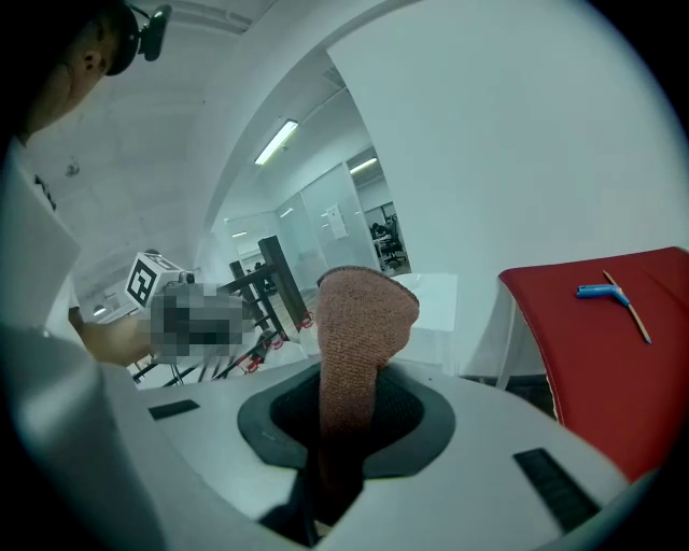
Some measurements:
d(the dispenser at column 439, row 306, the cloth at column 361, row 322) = 0.33 m
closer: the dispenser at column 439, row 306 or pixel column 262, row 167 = the dispenser at column 439, row 306
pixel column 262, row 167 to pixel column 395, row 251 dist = 3.97 m
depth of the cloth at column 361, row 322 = 0.08 m
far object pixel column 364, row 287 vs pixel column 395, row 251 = pixel column 395, row 251
